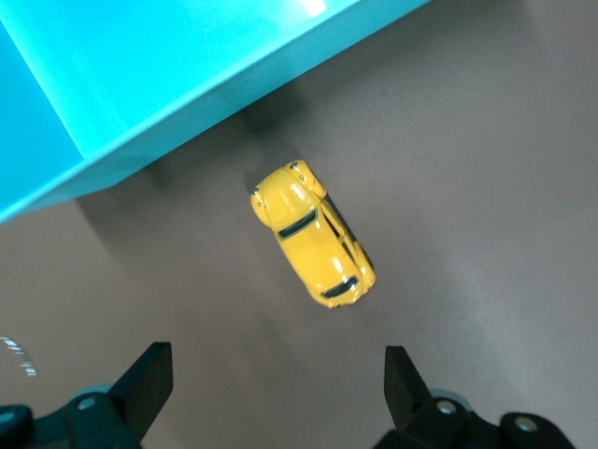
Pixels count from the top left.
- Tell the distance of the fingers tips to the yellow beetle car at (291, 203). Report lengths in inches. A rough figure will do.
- 4 inches.
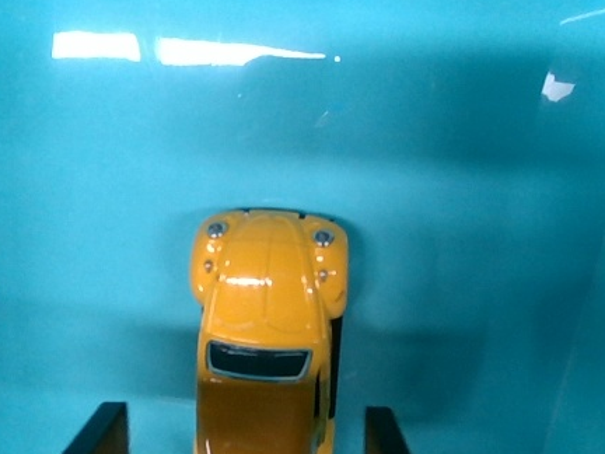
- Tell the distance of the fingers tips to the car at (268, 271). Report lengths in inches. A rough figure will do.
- 2 inches.
